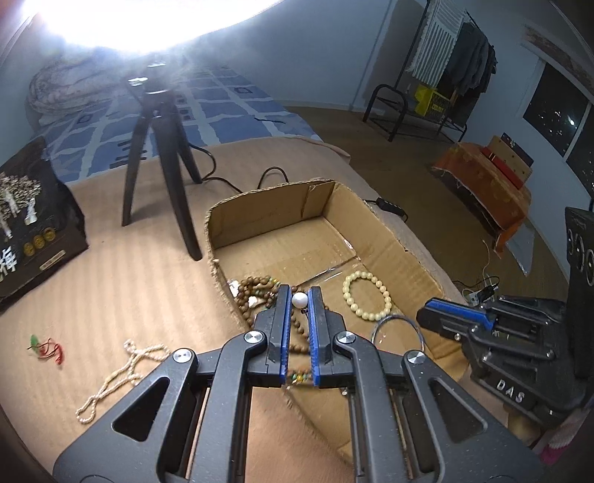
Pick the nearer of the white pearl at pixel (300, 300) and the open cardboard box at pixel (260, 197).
the white pearl

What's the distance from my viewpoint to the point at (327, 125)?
1.43 metres

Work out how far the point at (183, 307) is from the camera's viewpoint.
0.20 metres

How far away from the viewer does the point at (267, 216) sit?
0.26 metres

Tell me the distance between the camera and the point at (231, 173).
0.34 metres

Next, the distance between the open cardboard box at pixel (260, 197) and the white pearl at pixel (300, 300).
0.14 metres

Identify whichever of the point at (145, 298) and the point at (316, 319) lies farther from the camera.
the point at (145, 298)

